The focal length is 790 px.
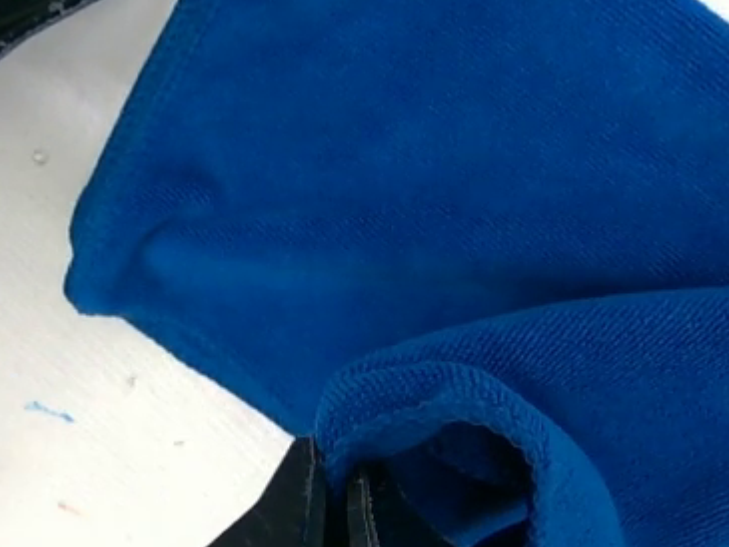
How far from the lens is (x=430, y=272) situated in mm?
195

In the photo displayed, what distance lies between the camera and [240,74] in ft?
0.623

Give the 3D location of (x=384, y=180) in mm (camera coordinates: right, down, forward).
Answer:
(5, -22, 192)

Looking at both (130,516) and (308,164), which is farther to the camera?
(130,516)

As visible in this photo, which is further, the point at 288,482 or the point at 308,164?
the point at 308,164

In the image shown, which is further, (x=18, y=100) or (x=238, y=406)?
(x=238, y=406)

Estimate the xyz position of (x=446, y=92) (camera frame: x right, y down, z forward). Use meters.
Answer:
(0.018, -0.040, 0.183)

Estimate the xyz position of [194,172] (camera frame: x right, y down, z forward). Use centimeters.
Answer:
(-4.2, -2.5, 19.7)

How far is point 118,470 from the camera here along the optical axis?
0.245m

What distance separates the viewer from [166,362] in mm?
227

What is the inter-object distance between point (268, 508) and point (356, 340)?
107mm

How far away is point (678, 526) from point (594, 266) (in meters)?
0.065

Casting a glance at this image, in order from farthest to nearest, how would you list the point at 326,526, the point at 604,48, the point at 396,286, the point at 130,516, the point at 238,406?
the point at 130,516 > the point at 238,406 > the point at 396,286 > the point at 604,48 > the point at 326,526

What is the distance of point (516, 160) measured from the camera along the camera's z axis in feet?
0.608

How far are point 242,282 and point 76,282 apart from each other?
0.045 meters

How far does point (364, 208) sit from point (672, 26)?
7.7 centimetres

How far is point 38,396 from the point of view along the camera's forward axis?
239 mm

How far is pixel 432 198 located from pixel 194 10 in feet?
0.231

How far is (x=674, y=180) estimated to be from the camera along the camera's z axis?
18.1cm

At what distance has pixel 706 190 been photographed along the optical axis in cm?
18.1

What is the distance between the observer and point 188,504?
0.245 metres

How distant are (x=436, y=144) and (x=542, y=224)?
0.031m

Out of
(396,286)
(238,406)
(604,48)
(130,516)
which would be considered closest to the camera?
(604,48)
